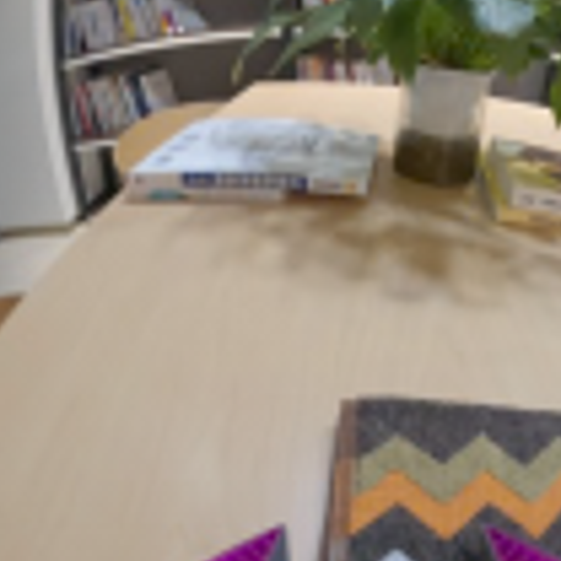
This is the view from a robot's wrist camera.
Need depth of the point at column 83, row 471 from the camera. About 22.7 centimeters
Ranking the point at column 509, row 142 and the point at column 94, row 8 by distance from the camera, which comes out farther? The point at column 94, row 8
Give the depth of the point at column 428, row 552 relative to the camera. About 16.0 centimeters
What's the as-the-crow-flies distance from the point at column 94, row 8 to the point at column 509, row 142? About 197.3 centimeters
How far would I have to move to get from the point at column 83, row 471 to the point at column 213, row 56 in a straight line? About 209.5 centimeters
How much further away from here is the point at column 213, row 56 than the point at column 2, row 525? About 178.1 centimeters
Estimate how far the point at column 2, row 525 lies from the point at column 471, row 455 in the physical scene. About 25.4 centimeters
